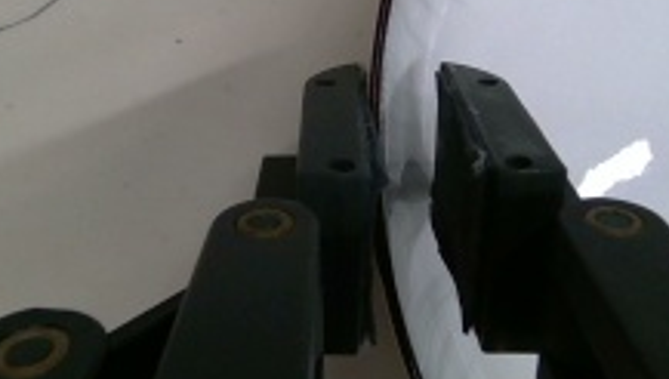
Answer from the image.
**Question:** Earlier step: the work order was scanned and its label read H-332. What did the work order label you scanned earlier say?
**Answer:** The work order label read H-332.

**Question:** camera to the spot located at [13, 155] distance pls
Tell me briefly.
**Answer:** Roughly 10.2 cm from the viewpoint.

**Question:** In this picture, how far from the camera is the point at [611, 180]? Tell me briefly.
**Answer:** Roughly 12.1 cm.

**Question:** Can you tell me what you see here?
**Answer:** I see my open black gripper over the edge of a white object with a dark curved rim, which rests on a pale surface and has a bright reflection on its right side.

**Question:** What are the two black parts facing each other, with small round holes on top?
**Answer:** The jaws of my gripper

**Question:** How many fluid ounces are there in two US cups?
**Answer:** Two US cups hold 16 US fluid ounces.

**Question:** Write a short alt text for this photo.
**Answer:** Open black gripper jaws on either side of the dark curved rim of a white dish-like object.

